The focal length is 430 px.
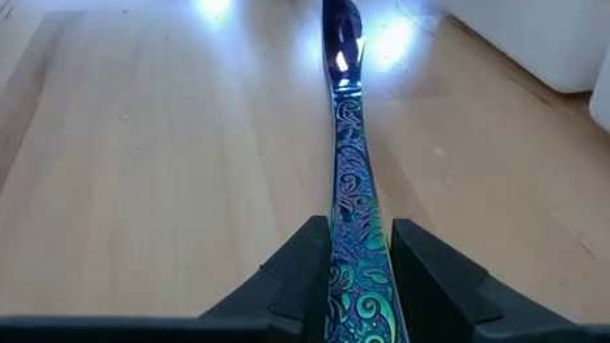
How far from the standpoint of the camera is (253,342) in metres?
0.04

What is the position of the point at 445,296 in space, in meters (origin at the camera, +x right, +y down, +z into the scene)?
(0.022, 0.019, 0.065)

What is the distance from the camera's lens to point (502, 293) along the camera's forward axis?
0.217 feet

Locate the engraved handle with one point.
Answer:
(356, 269)

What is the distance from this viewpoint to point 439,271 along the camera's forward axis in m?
0.07

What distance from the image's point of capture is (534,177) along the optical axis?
136mm

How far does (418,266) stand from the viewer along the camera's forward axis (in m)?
0.08

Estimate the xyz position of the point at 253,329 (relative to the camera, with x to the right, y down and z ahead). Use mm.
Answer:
(-4, 13, 35)

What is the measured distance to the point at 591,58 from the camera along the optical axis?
159 mm

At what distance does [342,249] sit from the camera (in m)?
0.09

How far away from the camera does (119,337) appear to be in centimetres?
3.5
